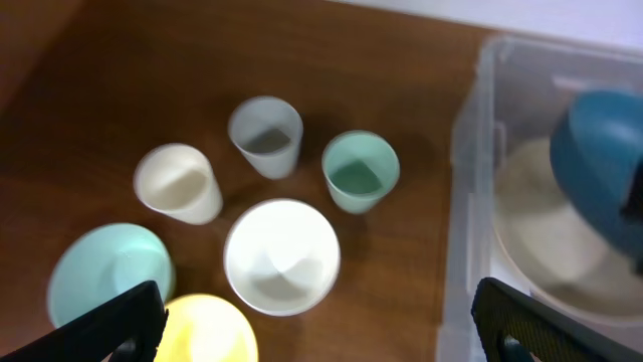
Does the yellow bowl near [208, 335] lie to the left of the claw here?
yes
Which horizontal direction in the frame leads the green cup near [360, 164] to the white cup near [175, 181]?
left
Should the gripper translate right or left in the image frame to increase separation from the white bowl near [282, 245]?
right
